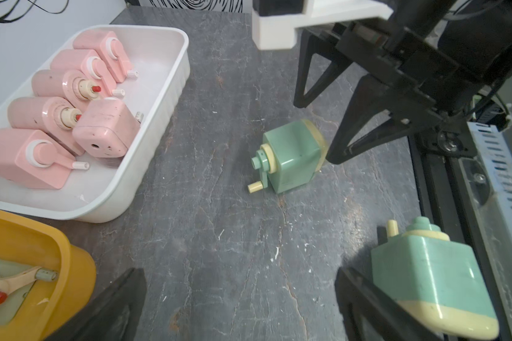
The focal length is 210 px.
Suppose a calibration error shifted a marker from the green sharpener at 288,158 to the pink pencil sharpener at 23,155. In which direction is the shift, right or left?
left

Suppose the picture is rotated 180 degrees. Which side of the gripper would the pink pencil sharpener at 23,155 then be on, left or right?
right

Is the white storage box at 96,201 closest to the left or right edge of the photo?
left

Would a gripper nudging the white storage box at 96,201 straight to the image's closest side edge push it left or right?
left

